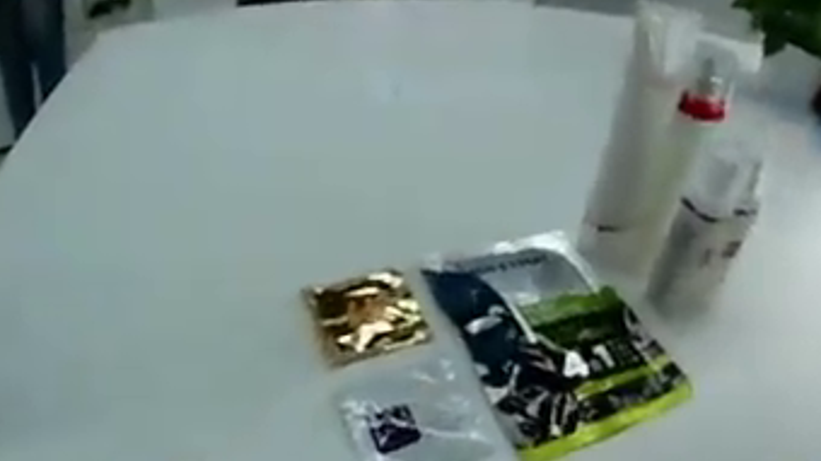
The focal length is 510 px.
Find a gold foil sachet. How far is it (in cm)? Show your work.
Pixel: (370, 317)
Edges: (316, 329), (416, 301)
Size in pixels = sqrt((416 - 316)**2 + (329 - 301)**2) = 104 px
Actual size ~ 6.2 cm
Distance = focal length * actual size / size in pixels = 510 * 6.2 / 104 = 30.4 cm
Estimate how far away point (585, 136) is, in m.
0.533
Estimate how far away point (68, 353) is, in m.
0.234
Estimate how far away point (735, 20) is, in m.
2.129
